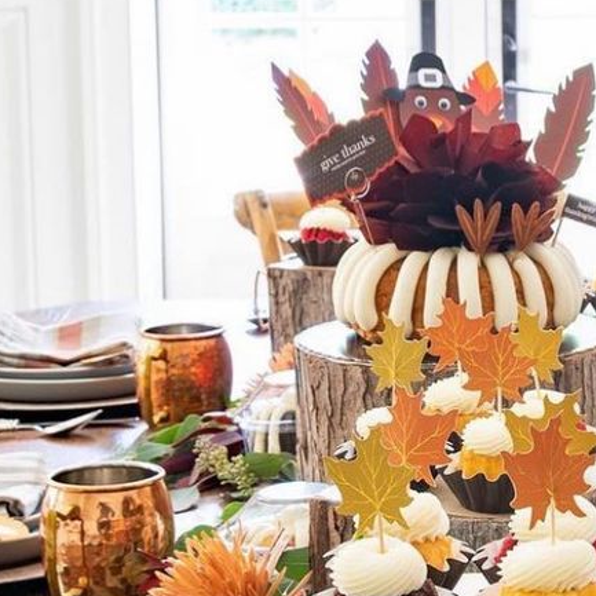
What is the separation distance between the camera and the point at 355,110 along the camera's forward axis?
14.1ft

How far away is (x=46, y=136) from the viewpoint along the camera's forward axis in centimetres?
409

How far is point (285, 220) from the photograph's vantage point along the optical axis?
11.2 feet

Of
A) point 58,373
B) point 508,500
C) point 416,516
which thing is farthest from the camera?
point 58,373

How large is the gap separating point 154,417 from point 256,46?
231 cm

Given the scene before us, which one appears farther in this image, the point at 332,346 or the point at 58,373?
the point at 58,373

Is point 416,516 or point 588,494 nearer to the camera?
point 416,516

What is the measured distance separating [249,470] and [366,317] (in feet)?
0.91

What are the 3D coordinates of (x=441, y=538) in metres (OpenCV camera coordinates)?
(0.07, 0.11, 0.93)

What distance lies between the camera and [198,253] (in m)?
4.27

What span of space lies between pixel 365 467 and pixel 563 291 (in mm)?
600

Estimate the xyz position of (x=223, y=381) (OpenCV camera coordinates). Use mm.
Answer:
(-74, 84, 1987)

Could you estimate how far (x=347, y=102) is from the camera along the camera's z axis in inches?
167

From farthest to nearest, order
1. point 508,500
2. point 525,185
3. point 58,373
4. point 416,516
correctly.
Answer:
point 58,373 → point 525,185 → point 508,500 → point 416,516

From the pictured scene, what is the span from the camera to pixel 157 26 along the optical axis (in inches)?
166

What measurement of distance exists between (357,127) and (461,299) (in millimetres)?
242

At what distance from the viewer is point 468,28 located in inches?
161

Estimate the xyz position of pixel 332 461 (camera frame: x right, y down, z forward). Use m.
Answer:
(0.01, 0.07, 0.85)

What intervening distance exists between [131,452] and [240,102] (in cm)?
246

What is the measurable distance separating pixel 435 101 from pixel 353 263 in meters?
0.16

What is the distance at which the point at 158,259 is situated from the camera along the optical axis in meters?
4.24

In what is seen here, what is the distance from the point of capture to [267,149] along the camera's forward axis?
13.8 feet

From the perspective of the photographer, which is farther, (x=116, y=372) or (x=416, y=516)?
(x=116, y=372)
